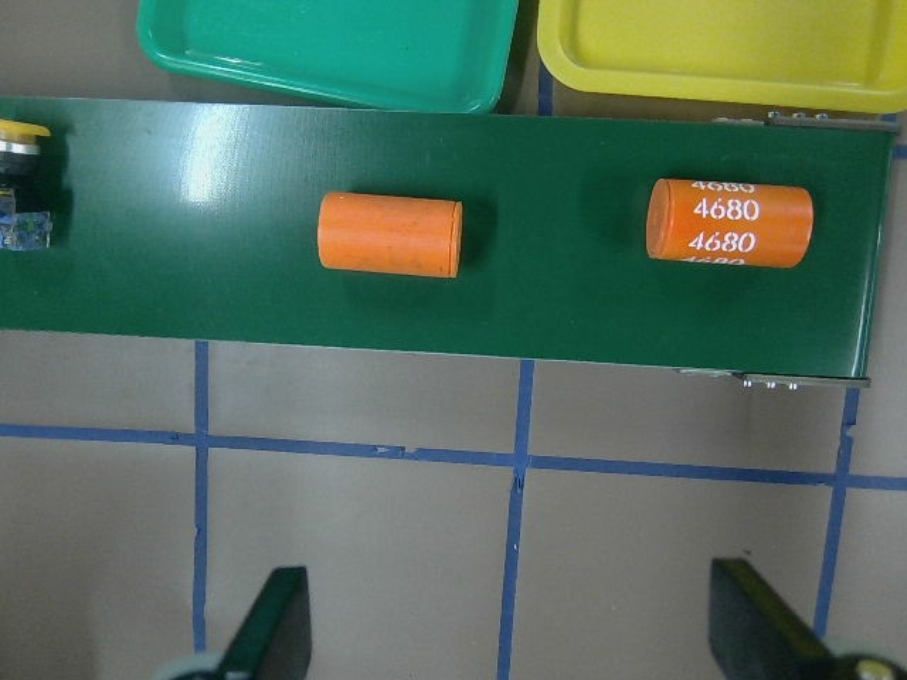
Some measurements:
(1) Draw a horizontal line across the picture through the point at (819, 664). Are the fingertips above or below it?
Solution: above
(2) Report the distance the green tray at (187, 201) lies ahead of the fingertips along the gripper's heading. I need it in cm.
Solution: approximately 26.9 cm
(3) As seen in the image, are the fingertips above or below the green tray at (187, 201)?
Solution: below
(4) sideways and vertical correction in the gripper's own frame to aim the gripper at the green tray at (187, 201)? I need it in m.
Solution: 0.182 m to the left, 0.116 m up
